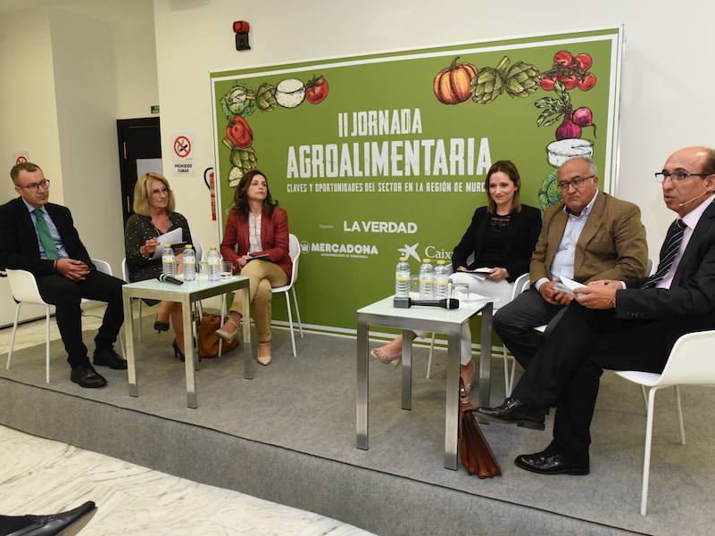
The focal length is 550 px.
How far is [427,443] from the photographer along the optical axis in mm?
2429

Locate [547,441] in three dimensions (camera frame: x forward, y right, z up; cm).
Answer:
(243, 85, -77)

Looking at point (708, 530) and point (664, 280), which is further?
point (664, 280)

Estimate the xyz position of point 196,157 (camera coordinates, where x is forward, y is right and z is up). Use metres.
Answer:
(4.97, -1.43, 0.99)

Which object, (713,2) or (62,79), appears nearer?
(713,2)

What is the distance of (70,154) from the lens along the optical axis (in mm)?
5827

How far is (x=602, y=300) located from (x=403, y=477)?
3.38 feet

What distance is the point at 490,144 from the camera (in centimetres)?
349

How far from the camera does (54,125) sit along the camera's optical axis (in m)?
5.73

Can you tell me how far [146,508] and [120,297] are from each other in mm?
1540

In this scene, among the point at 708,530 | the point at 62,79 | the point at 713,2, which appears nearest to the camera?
the point at 708,530

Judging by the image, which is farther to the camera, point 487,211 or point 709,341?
point 487,211

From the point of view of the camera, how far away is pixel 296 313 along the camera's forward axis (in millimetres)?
4344

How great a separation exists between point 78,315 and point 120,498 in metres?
1.28

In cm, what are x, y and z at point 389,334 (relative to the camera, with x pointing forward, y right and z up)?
(396, 23, -48)

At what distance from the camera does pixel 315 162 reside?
412cm

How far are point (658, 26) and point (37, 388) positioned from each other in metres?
4.19

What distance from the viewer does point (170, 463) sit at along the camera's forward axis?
8.93 feet

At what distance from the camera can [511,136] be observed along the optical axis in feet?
11.3

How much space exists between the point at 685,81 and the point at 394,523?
9.67 ft

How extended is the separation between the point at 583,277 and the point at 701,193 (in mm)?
795

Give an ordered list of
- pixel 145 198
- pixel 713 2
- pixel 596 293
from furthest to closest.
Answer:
pixel 145 198 → pixel 713 2 → pixel 596 293

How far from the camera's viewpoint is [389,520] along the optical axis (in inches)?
84.3
